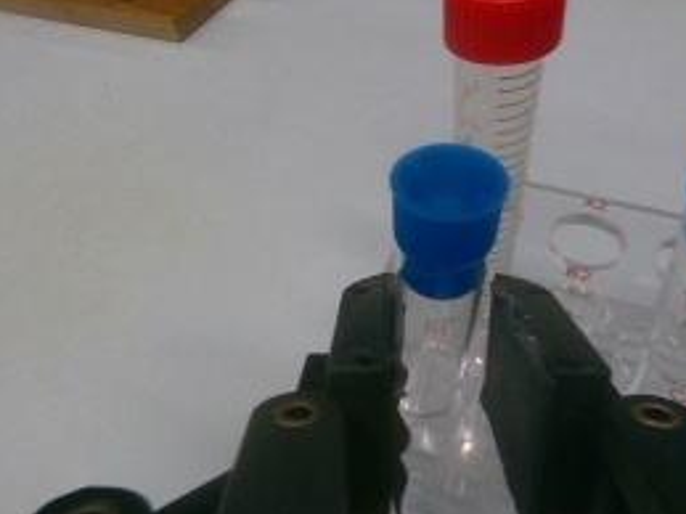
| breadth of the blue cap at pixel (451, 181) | 1.3cm |
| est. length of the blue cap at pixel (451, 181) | 2.1cm |
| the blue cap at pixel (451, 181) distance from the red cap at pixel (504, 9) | 3.8cm |
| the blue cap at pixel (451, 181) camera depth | 7.4cm |
